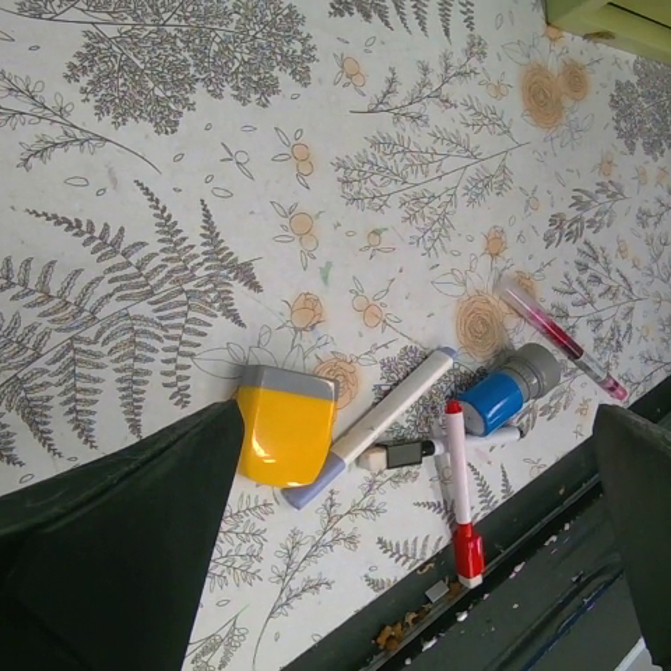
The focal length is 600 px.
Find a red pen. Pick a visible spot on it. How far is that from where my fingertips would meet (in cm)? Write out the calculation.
Where the fingertips would meet: pixel (414, 417), depth: about 14.9 cm
Red pen: pixel (467, 541), depth: about 34.3 cm
Ahead = object depth - fingertip depth = 34.3 - 14.9 = 19.4 cm
Right of the fingertips: about 2.7 cm
Down from the fingertips: about 9.5 cm
Total distance = sqrt(ahead^2 + right^2 + down^2) = sqrt(19.4^2 + 2.7^2 + 9.5^2) = 21.8 cm
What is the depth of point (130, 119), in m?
0.257
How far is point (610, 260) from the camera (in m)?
0.451
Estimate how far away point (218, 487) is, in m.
0.133
